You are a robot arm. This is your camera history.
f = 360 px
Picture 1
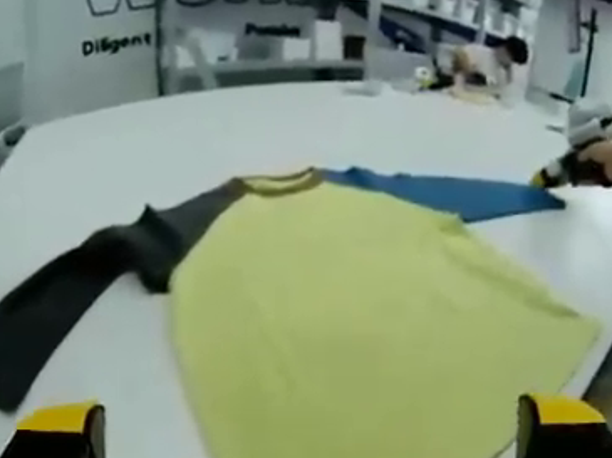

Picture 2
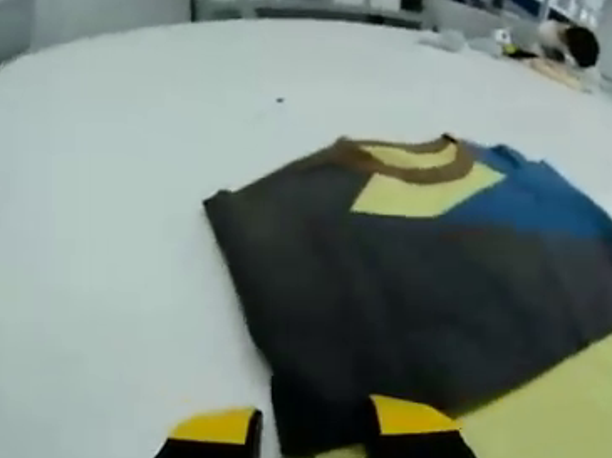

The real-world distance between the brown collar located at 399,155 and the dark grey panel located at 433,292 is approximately 5 inches.
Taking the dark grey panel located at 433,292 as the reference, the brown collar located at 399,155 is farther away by 4 inches.
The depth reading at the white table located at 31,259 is 6 inches.
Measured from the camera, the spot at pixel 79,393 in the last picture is 5 inches away.
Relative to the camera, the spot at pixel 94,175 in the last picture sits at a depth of 9 inches.
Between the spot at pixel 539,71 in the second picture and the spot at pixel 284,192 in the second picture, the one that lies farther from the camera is the spot at pixel 539,71 in the second picture.
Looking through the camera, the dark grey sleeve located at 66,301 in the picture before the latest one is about 11 inches away.
